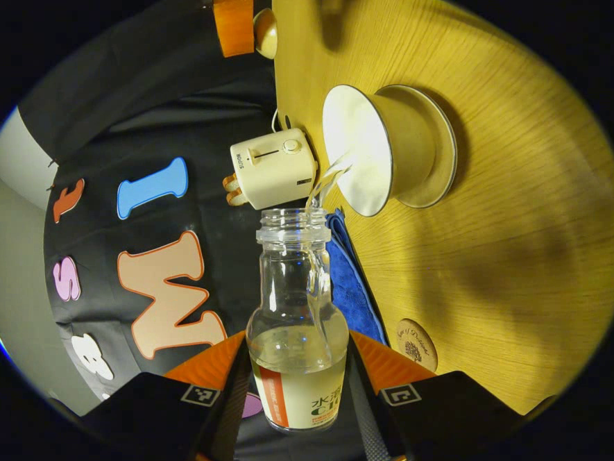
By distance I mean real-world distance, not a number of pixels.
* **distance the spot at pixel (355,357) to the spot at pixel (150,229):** 63.7 centimeters
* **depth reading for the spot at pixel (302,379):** 8.7 centimeters
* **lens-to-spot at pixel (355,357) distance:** 9.8 centimeters
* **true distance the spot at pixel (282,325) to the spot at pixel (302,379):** 3.5 centimeters
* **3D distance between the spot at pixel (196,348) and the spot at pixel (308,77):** 72.5 centimeters
